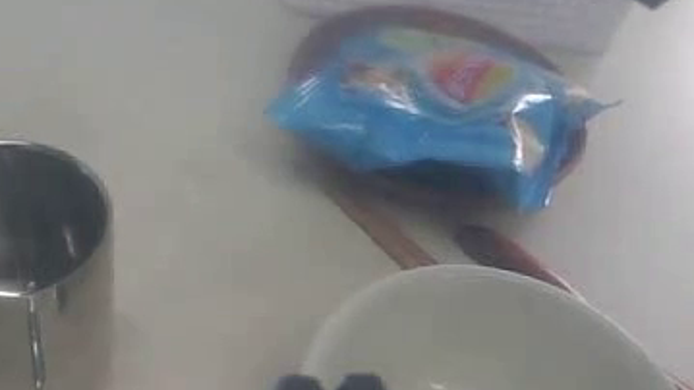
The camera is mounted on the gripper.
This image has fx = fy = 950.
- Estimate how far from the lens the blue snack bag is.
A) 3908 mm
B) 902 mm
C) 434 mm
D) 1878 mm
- C
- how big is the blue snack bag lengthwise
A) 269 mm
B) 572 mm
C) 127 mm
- C
